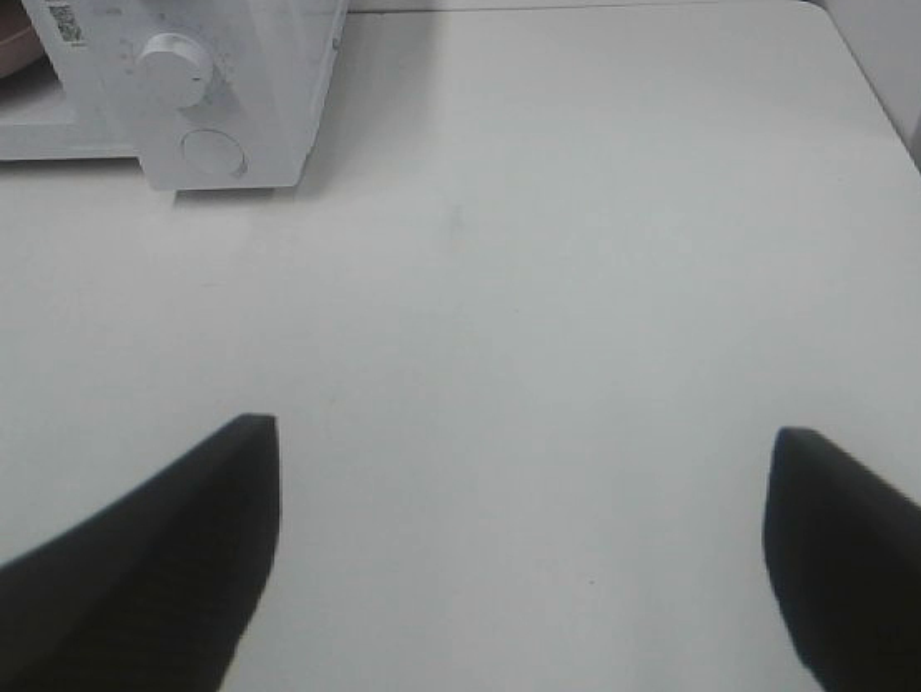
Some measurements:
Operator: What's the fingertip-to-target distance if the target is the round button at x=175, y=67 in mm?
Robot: approx. 398 mm
